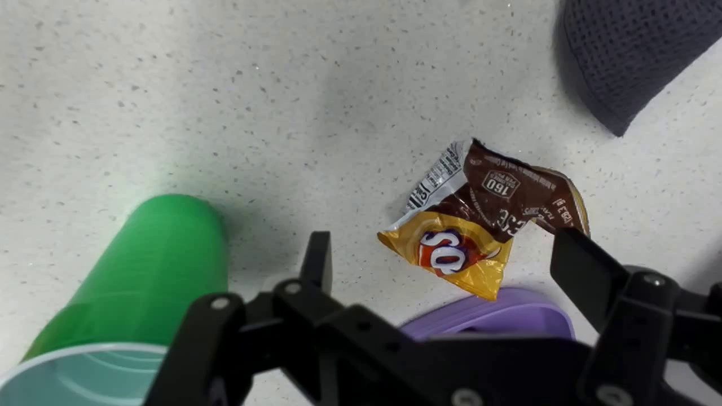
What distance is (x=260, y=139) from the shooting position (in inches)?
9.23

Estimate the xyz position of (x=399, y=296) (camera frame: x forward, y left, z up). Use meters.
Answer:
(0.333, -0.029, -0.076)

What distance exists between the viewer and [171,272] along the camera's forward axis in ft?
0.58

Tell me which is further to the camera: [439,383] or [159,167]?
[159,167]

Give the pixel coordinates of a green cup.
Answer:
(163,265)

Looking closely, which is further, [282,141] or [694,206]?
[694,206]

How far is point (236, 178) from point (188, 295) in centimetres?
9.4

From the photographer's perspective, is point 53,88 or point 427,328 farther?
point 427,328

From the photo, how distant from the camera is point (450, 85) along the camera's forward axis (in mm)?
235

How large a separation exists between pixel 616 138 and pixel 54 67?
1.076 ft

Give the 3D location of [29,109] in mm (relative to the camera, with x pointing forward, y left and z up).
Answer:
(207, 167, 47)

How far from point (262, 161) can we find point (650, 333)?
0.663ft

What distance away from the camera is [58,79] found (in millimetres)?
201

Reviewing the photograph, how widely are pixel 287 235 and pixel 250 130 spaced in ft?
0.26

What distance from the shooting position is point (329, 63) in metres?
0.22

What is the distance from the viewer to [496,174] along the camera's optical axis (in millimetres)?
233

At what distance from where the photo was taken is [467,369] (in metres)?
0.08

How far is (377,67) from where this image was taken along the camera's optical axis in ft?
0.73
